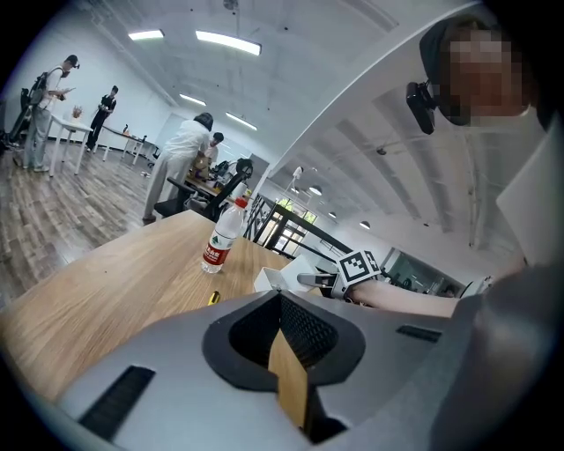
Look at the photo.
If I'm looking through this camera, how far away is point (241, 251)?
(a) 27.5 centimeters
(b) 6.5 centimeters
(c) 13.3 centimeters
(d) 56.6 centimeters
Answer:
(d) 56.6 centimeters
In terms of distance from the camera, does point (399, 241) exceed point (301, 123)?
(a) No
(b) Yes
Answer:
(b) Yes
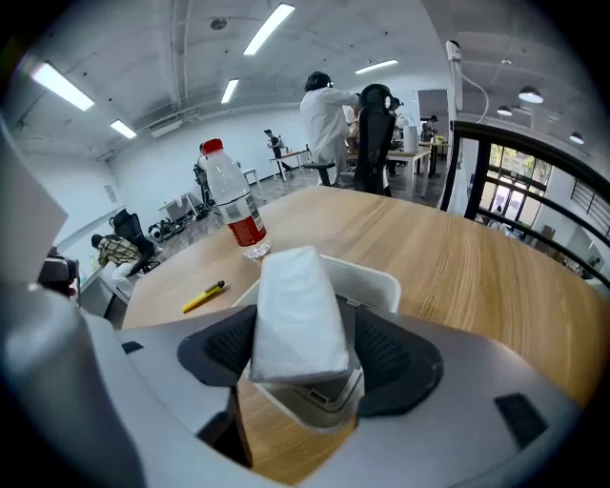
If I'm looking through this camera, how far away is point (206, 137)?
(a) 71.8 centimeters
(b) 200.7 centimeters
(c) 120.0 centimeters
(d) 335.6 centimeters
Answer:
(d) 335.6 centimeters
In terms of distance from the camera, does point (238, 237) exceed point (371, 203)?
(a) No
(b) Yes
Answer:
(a) No
